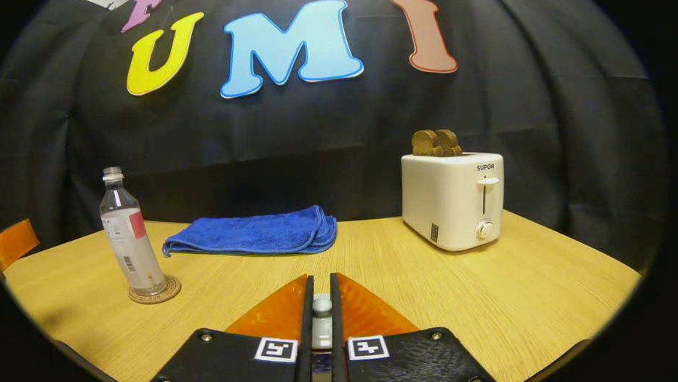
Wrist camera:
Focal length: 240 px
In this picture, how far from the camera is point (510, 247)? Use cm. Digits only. 30.6
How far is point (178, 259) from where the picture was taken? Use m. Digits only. 0.343
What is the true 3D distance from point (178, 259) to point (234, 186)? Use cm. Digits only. 24.5
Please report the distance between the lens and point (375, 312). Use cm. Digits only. 9.9
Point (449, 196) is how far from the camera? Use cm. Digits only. 31.6
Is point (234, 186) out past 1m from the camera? no
